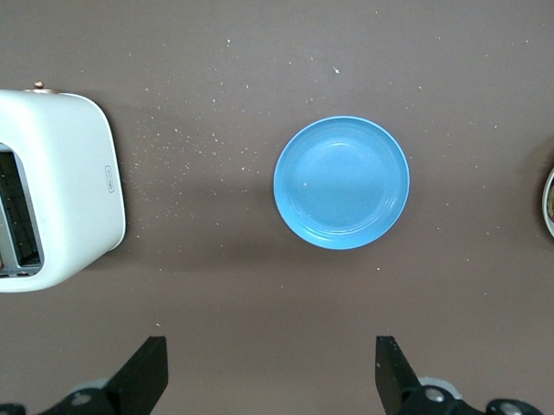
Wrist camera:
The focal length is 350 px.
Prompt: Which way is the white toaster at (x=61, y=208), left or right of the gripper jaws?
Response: Left

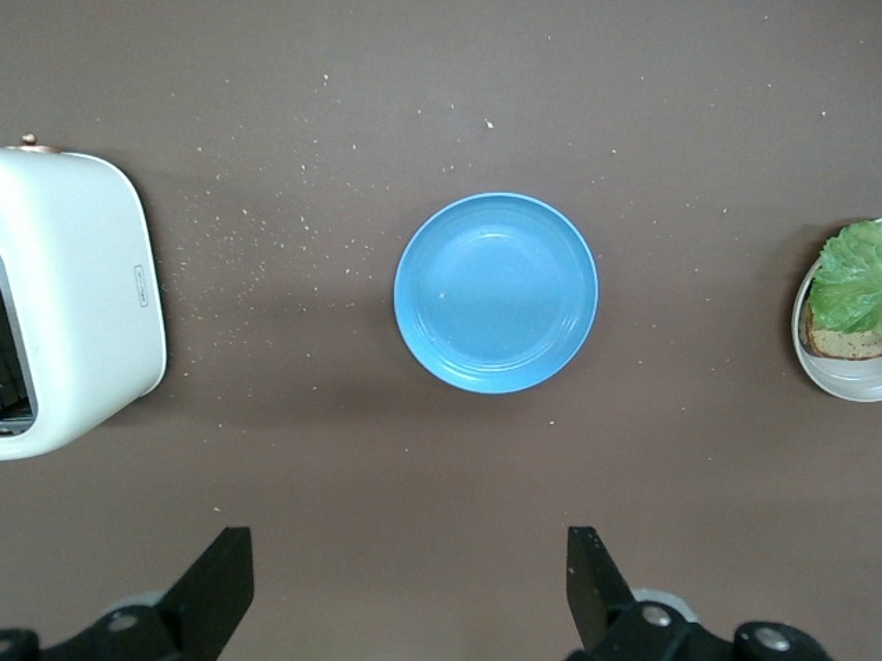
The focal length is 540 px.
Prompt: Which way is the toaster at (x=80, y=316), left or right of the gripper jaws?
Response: Left

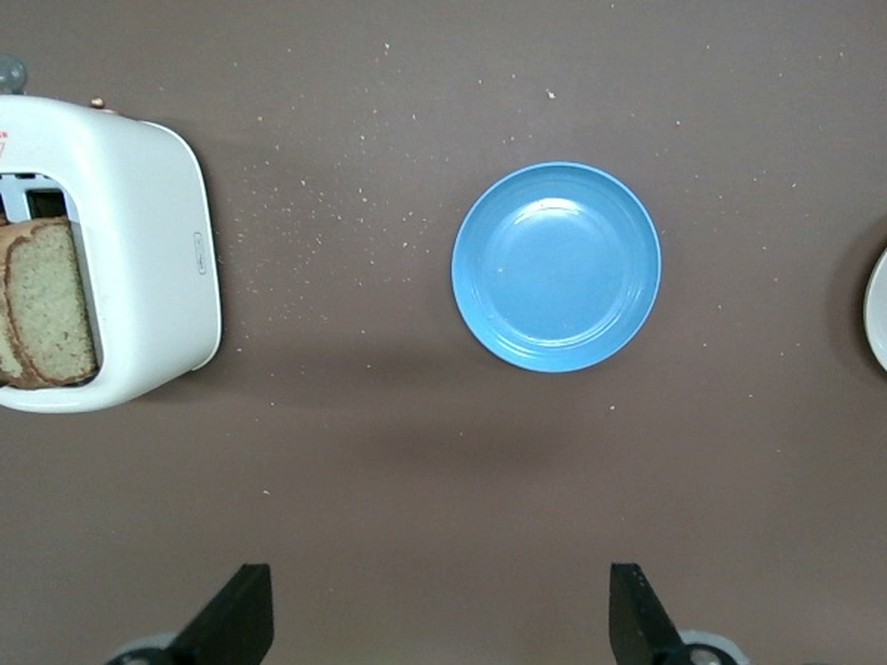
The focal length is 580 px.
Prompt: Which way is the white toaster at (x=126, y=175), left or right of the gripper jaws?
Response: Left

